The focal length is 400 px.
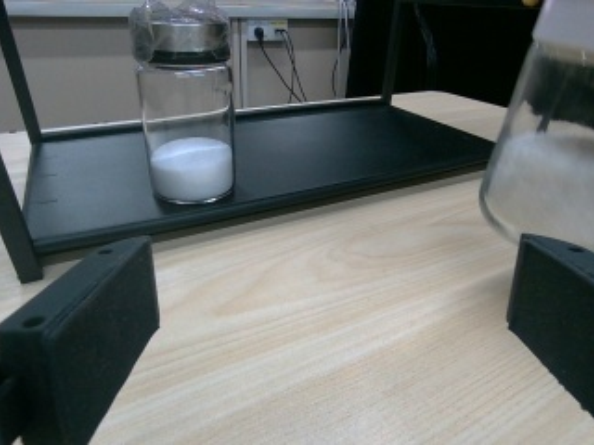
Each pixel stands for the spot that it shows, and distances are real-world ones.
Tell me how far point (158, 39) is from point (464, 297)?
20.8 centimetres

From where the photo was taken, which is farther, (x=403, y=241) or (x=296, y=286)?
(x=403, y=241)

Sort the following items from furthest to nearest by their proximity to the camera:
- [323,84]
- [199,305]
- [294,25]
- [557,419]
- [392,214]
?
[323,84]
[294,25]
[392,214]
[199,305]
[557,419]

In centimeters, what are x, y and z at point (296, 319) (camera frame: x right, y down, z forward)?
(0.0, 4.5, 18.7)

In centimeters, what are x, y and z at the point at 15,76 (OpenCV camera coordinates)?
(-22.7, -11.8, 32.5)

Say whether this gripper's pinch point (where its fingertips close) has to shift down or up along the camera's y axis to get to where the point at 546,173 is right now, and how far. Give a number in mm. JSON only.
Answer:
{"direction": "up", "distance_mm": 26}

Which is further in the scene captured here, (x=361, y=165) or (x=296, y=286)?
(x=361, y=165)

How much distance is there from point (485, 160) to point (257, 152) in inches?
7.77

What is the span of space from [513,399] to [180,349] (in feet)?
0.438

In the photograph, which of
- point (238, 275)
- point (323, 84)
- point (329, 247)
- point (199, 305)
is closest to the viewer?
point (199, 305)

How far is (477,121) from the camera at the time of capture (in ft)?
1.680

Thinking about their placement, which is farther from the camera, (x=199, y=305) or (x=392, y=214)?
(x=392, y=214)

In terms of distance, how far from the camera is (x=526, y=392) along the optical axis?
0.155 meters

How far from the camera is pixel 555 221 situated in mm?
160

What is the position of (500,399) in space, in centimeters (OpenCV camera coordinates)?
(7.8, 6.8, 15.2)

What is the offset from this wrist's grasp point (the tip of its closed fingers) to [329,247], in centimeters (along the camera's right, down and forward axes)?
(0.9, 0.7, 12.8)

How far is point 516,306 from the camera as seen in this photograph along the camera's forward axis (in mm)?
85

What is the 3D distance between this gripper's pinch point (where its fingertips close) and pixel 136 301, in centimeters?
5.5

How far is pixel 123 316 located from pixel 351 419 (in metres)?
0.101

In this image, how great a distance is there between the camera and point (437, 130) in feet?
1.381

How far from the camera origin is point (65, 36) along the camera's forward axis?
1336mm

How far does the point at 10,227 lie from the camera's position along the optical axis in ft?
0.623

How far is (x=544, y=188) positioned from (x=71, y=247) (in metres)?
0.225

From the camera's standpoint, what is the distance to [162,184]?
257 mm

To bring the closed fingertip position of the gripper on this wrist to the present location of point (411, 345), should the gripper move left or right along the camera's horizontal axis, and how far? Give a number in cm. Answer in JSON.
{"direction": "right", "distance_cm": 3.9}

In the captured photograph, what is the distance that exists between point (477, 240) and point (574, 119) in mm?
124

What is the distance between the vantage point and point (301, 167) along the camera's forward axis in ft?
1.059
